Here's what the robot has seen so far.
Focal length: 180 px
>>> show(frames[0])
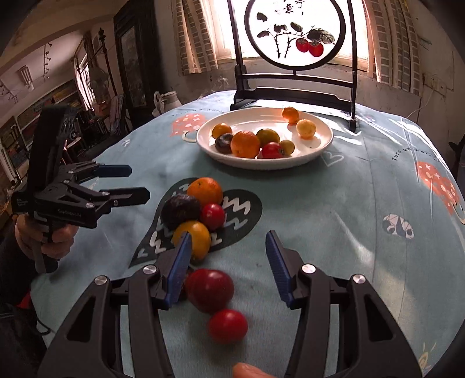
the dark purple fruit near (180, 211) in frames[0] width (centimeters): 3
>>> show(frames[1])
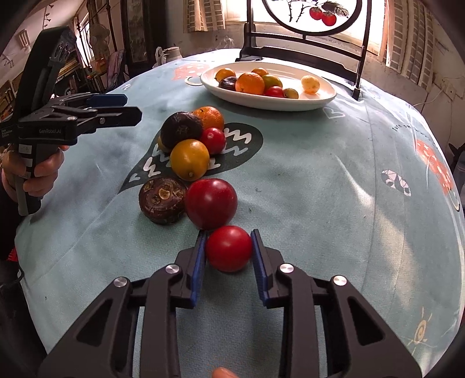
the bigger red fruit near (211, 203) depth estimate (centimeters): 11
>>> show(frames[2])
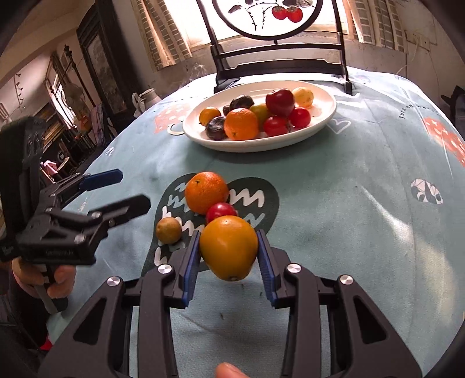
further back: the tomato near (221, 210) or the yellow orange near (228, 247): tomato
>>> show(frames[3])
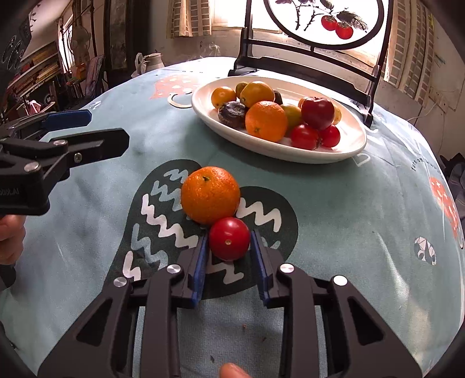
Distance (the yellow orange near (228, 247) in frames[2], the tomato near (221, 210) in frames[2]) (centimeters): 6
